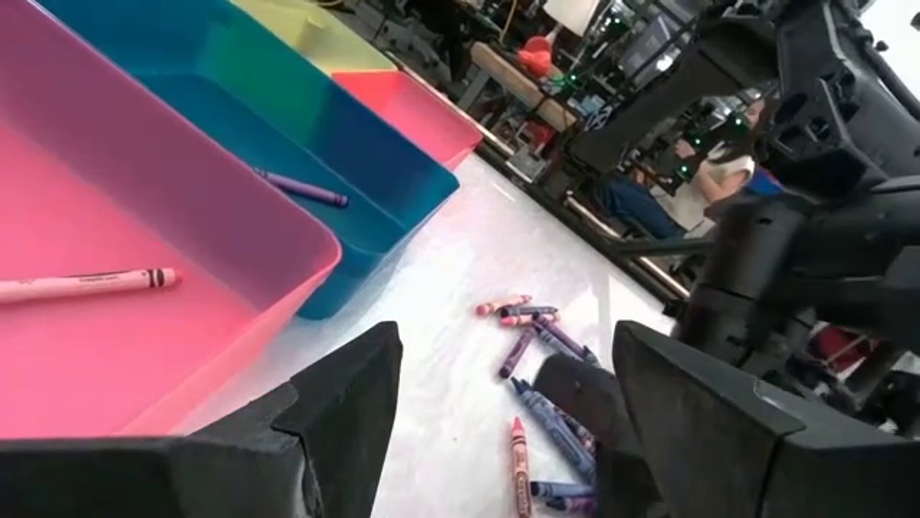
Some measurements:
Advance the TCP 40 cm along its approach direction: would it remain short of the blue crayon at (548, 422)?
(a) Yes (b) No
b
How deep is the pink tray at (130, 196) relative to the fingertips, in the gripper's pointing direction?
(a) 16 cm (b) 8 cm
a
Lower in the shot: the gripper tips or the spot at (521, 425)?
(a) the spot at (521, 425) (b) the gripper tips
a
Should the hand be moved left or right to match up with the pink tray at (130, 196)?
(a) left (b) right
a
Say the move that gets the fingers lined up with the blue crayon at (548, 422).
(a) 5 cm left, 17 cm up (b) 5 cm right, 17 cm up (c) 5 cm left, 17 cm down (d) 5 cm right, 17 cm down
d
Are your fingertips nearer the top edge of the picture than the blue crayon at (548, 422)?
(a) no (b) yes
b
